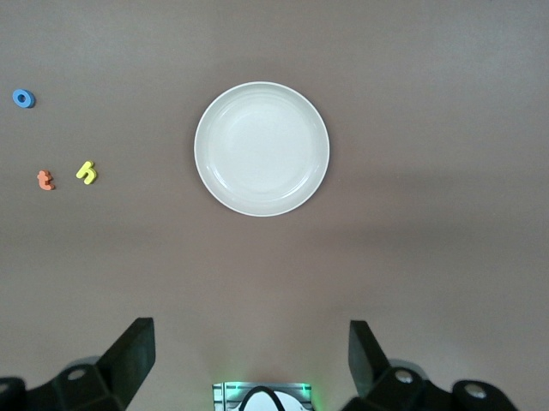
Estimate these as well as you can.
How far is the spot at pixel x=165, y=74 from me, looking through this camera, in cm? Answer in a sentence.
The spot at pixel x=165, y=74 has a depth from the camera of 47.5 centimetres.

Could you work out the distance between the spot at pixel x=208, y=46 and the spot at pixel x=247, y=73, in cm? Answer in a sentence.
The Euclidean distance from the spot at pixel x=208, y=46 to the spot at pixel x=247, y=73 measures 6.5 centimetres.

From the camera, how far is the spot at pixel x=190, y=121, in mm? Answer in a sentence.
The z-distance from the camera to the spot at pixel x=190, y=121 is 497 millimetres.

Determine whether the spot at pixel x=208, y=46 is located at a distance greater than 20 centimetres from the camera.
Yes

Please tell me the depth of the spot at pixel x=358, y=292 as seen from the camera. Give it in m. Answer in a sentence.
The camera is separated from the spot at pixel x=358, y=292 by 0.594 metres.

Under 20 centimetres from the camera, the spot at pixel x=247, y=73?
No

